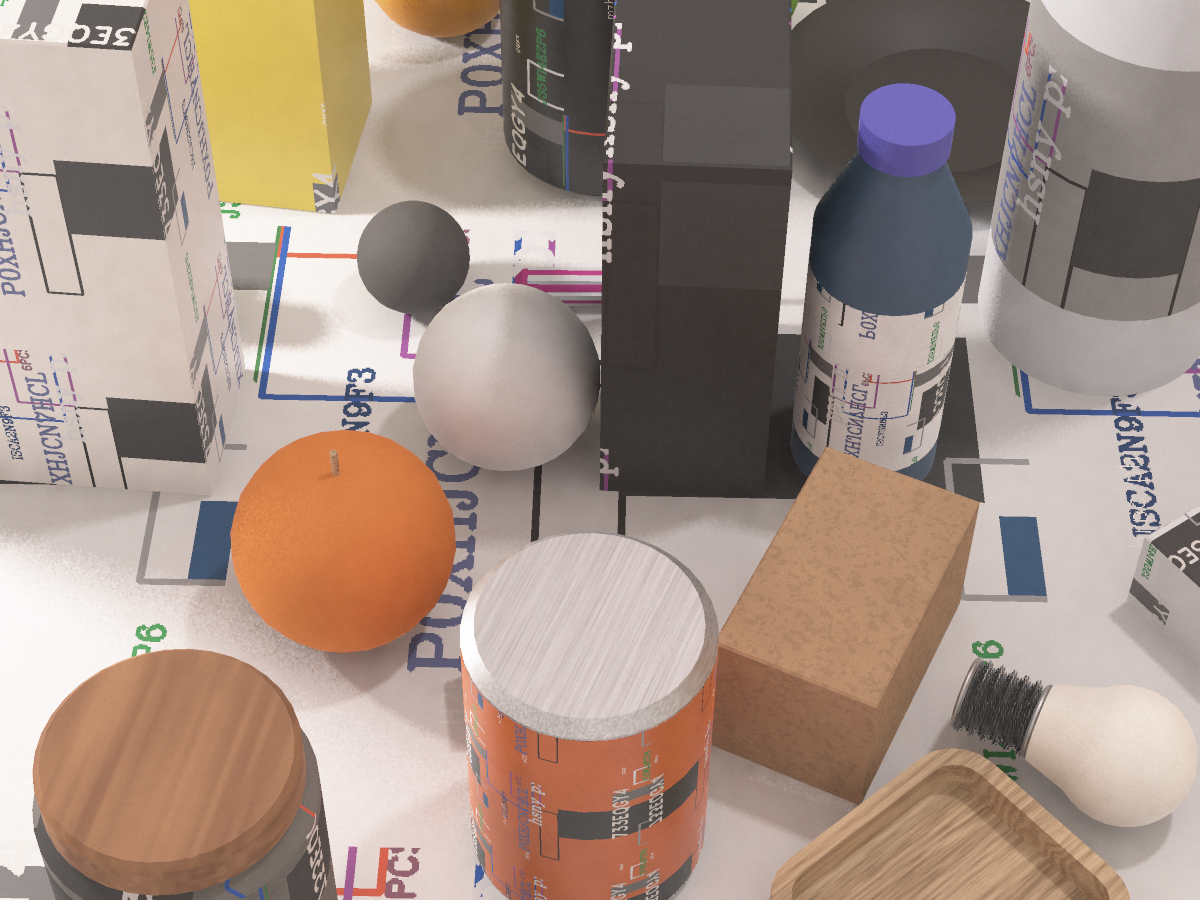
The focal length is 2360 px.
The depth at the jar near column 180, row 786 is 0.623 m.
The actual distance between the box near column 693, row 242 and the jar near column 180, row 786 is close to 0.246 m.
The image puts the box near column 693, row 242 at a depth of 0.752 m.
